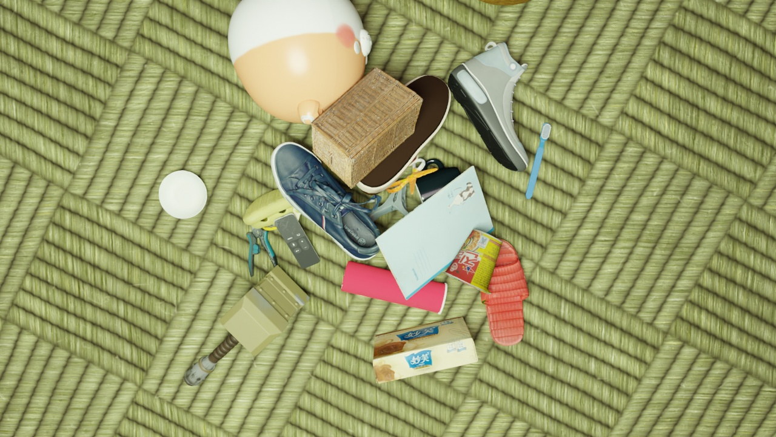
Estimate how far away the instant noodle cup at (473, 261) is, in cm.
115.8
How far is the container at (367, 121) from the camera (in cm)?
104.0
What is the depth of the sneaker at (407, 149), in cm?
117.1
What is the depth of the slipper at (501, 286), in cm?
121.0
